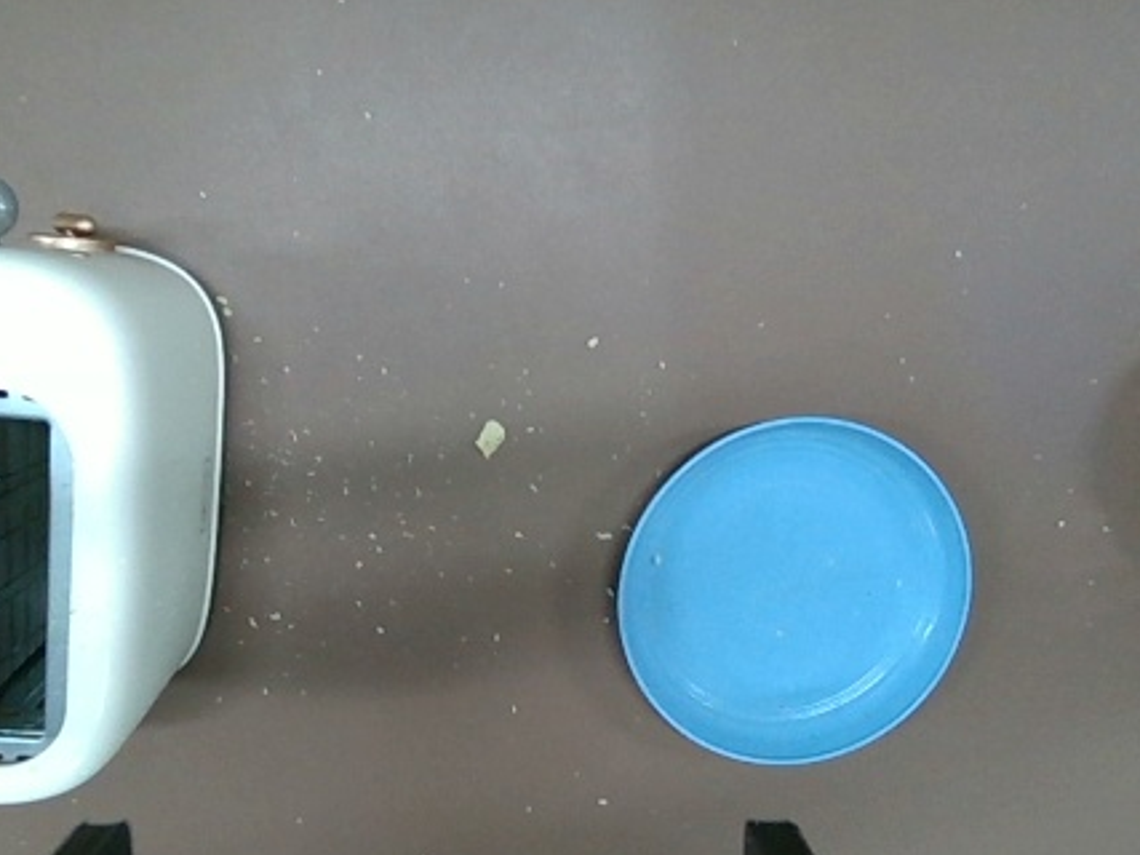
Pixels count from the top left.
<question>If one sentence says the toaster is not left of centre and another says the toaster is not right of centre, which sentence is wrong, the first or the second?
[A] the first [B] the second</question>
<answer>A</answer>
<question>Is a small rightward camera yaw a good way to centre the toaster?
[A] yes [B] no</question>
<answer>B</answer>
